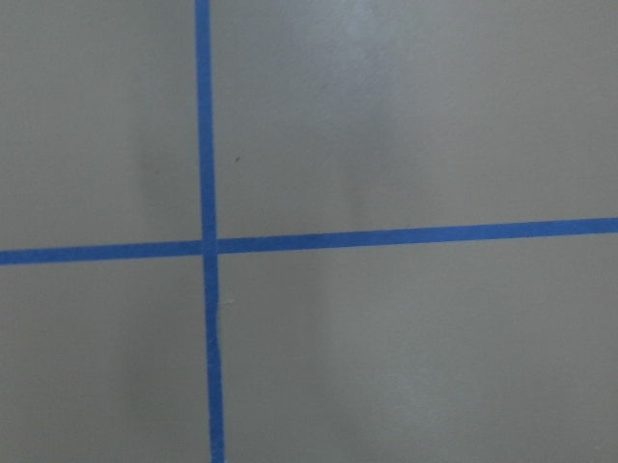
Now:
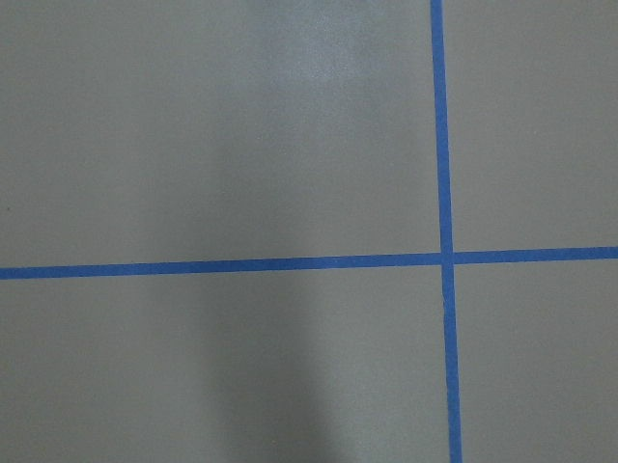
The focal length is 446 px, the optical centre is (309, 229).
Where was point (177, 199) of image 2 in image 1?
[458, 143]
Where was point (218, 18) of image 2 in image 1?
out of view
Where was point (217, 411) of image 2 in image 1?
[516, 411]
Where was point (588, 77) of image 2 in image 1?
out of view
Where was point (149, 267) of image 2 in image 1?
[424, 233]
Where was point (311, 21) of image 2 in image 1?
out of view
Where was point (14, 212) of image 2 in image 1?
[242, 165]
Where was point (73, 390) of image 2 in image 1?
[331, 390]
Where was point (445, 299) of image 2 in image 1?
out of view
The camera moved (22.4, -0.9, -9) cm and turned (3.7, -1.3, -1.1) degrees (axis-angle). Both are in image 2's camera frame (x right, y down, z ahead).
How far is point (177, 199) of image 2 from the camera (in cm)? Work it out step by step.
Same point in image 1: (458, 143)
Lens distortion: small
With the camera's turn undone = (458, 143) rotated by (-3.7, 1.3, 1.1) degrees = (469, 175)
Parallax in x = 469 - 177 = 292 px
Pixels from centre = 469 - 309 = 160 px
Depth = (focal length * move right - pixels from centre * move ahead) / parallax = (446 * 22.4 - 160 * (-9)) / 292 = (9990.4 - (-1440)) / 292 = 11430.4 / 292 = 39.1 cm
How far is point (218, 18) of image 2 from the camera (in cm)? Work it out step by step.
Same point in image 1: out of view, so can't triangulate
Estimated depth ~ 39.7 cm
